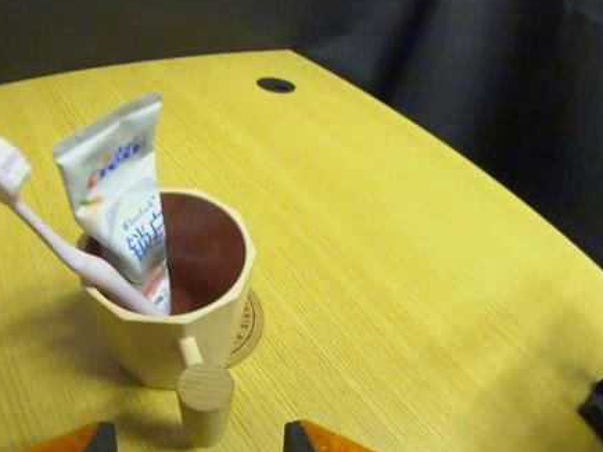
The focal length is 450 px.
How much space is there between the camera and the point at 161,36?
524 millimetres

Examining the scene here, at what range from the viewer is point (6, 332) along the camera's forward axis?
222 millimetres

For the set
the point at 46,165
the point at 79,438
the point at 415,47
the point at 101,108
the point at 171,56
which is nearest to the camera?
the point at 79,438

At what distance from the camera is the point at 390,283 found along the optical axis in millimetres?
341

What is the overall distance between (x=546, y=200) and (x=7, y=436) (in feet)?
2.968

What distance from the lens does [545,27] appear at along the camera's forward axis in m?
0.625

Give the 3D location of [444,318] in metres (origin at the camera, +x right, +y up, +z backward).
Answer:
(0.112, -0.078, -0.324)

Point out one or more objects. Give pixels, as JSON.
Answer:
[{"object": "white toothbrush", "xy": [6, 189]}, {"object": "round coaster", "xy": [248, 327]}, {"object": "round wooden handle", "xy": [204, 395]}, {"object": "white toothpaste tube", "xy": [122, 193]}, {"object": "beige cup", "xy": [183, 315]}]

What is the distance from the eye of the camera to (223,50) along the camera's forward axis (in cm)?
61.8

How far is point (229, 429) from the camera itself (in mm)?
220

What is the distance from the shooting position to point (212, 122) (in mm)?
469

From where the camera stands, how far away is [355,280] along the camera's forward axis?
335 millimetres

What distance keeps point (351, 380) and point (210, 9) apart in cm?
53.5

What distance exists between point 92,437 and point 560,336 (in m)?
0.381

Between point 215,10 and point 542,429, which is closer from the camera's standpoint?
point 542,429

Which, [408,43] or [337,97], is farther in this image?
[408,43]

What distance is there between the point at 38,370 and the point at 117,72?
17.82 inches

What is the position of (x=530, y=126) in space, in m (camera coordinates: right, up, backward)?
(0.441, 0.207, -0.743)
